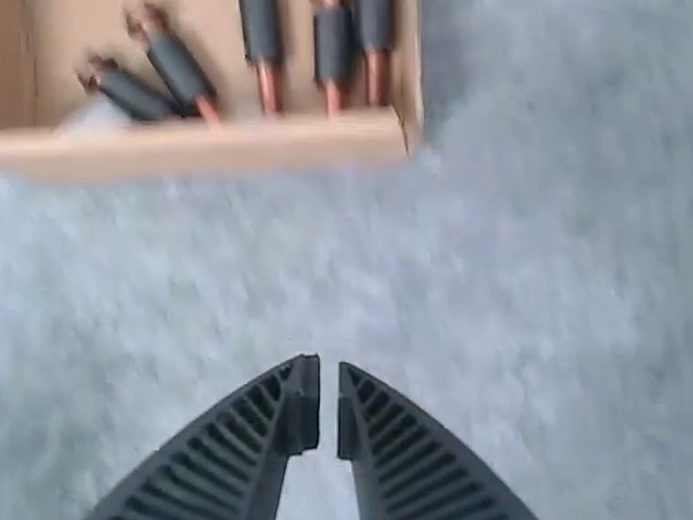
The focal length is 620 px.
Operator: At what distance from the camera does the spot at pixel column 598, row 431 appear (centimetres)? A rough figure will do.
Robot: 27
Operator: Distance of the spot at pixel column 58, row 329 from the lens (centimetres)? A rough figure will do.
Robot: 31
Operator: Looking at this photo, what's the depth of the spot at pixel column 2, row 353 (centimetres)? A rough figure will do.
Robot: 31
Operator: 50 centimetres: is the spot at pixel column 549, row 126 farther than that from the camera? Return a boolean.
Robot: False
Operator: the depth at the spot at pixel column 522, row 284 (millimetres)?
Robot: 281
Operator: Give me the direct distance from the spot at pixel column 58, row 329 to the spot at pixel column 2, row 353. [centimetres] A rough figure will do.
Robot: 3
